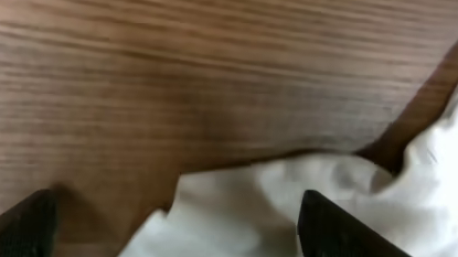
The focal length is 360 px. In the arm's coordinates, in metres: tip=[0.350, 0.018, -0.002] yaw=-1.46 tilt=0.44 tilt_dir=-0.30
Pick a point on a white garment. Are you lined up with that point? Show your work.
White garment: at (450, 211)
Where the gripper would land: (169, 192)
Error right in the picture ≈ 0.092 m
Error up in the picture ≈ -0.008 m
Picture right, in the arm's axes = (cos(yaw), sin(yaw)) = (cos(-1.46), sin(-1.46)) = (0.111, -0.994)
Picture up, in the arm's axes = (-sin(yaw), cos(yaw)) = (0.994, 0.111)
Move = error right · picture right + error up · picture up = 0.092 · (0.111, -0.994) + (-0.008) · (0.994, 0.111) = (0.002, -0.092) m
Target = tip + move = (0.350, 0.018) + (0.002, -0.092) = (0.352, -0.074) m
Length of the move = √(0.002² + (-0.092)²) = 0.092 m
Lined up (within 0.02 m)? 0.092 ≥ 0.02, so no
